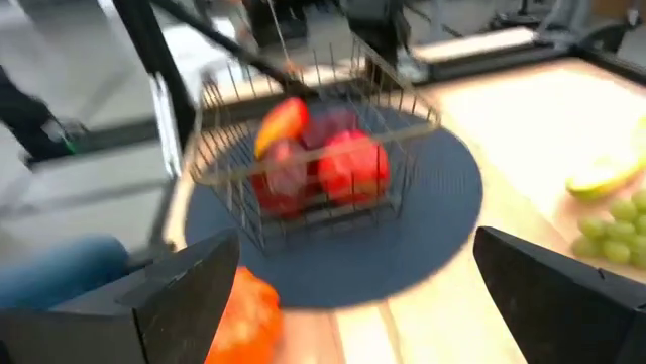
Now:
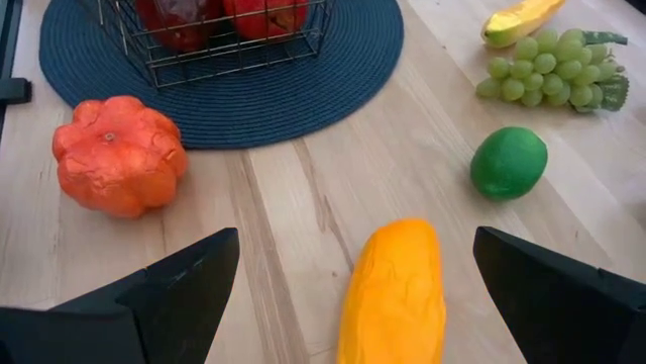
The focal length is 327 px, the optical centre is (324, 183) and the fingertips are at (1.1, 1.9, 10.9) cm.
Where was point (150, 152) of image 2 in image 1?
[254, 323]
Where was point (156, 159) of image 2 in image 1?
[258, 329]
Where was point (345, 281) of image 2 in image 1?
out of view
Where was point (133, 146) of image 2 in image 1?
[242, 319]
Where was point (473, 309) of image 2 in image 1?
out of view
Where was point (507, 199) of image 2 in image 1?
out of view
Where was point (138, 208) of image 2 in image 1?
out of view
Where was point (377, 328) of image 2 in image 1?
out of view
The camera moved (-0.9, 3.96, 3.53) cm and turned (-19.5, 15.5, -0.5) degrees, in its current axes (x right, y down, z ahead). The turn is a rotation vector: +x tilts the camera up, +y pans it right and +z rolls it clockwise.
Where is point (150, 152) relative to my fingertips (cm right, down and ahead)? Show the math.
In image 1: (254, 323)
Lens distortion: small
Without the rotation = (254, 323) rotated by (19.5, -15.5, 0.5) degrees = (162, 210)
Disparity in y = 210 - 152 = 58 px
Pixels from centre = 210 - 183 = 27 px
Depth = (focal length * move down - pixels from centre * move ahead) / disparity = (327 * 3.96 - 27 * 3.53) / 58 = (1294.92 - 95.31) / 58 = 1199.61 / 58 = 20.7 cm
Right of the camera = (x - centre x) * depth / focal length = (150 - 324) * 20.7 / 327 = -11.0 cm
Down from the camera = (y - centre y) * depth / focal length = (152 - 183) * 20.7 / 327 = -2.0 cm
From the fingertips = (right, down, depth) - fingertips = (-11.0, -2.0, 20.7) - (1.1, 1.9, 10.9) = (-12.1, -3.9, 9.8) cm
Is that point where the fingertips would close? no
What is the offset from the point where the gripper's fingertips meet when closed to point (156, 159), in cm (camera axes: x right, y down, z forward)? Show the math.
In image 1: (258, 329)
Lens distortion: small
Without the rotation = (258, 329) rotated by (19.5, -15.5, 0.5) degrees = (167, 215)
Disparity in y = 215 - 159 = 56 px
Pixels from centre = 215 - 183 = 32 px
Depth = (focal length * move down - pixels from centre * move ahead) / disparity = (327 * 3.96 - 32 * 3.53) / 56 = (1294.92 - 112.96) / 56 = 1181.96 / 56 = 21.1 cm
Right of the camera = (x - centre x) * depth / focal length = (156 - 324) * 21.1 / 327 = -10.8 cm
Down from the camera = (y - centre y) * depth / focal length = (159 - 183) * 21.1 / 327 = -1.5 cm
From the fingertips = (right, down, depth) - fingertips = (-10.8, -1.5, 21.1) - (1.1, 1.9, 10.9) = (-11.9, -3.4, 10.2) cm
Is that point where the fingertips would close? no
